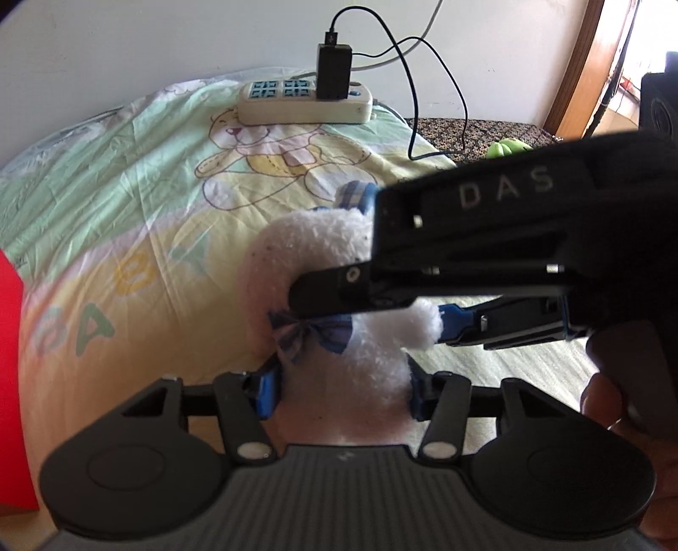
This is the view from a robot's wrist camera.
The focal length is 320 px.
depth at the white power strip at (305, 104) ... 33.0 cm
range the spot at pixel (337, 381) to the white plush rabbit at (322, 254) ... 5.1 cm
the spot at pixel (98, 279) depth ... 18.3 cm
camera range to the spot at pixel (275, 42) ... 44.1 cm
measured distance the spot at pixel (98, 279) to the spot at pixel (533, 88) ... 120.9 cm
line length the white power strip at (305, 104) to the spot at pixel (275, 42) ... 26.4 cm
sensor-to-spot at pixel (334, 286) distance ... 11.0 cm
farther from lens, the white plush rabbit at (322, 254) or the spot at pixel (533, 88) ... the spot at pixel (533, 88)
